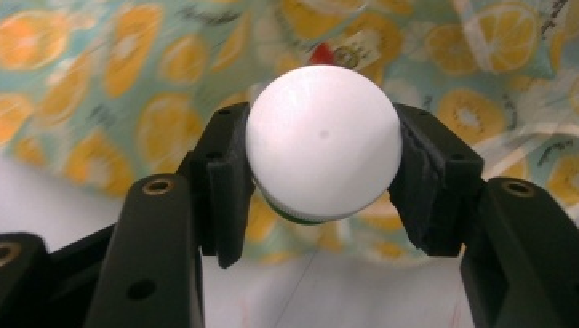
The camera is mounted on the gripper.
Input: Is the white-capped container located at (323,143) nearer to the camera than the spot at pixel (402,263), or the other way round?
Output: the white-capped container located at (323,143)
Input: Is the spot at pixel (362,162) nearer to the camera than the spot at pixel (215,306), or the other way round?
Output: the spot at pixel (362,162)
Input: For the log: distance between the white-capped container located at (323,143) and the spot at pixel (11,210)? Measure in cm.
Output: about 21.9 centimetres
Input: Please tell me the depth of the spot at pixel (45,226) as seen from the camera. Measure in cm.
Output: about 21.2 centimetres
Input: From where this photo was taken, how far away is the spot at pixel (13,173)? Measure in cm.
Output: about 22.2 centimetres
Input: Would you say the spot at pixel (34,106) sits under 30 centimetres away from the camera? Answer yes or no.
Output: yes
